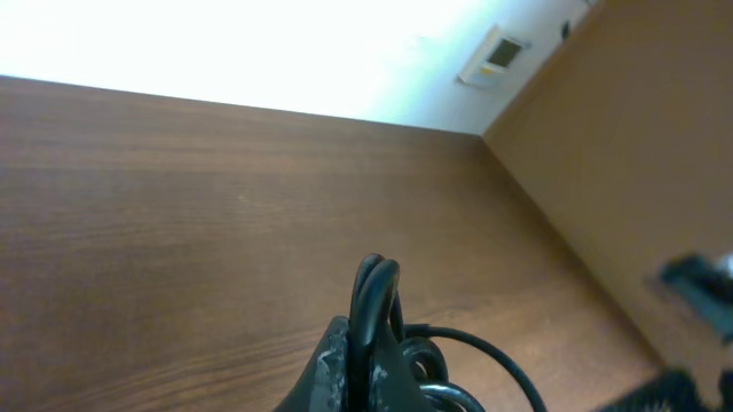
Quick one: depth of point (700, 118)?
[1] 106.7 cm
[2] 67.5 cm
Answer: 2
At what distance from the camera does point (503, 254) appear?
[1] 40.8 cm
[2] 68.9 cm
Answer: 2
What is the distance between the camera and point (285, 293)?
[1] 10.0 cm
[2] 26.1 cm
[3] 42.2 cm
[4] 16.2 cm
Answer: 3
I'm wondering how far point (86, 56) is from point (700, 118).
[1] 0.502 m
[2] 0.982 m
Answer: 2
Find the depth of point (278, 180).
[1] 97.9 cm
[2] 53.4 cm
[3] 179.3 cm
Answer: 2
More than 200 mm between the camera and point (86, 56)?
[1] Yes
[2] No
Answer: 1
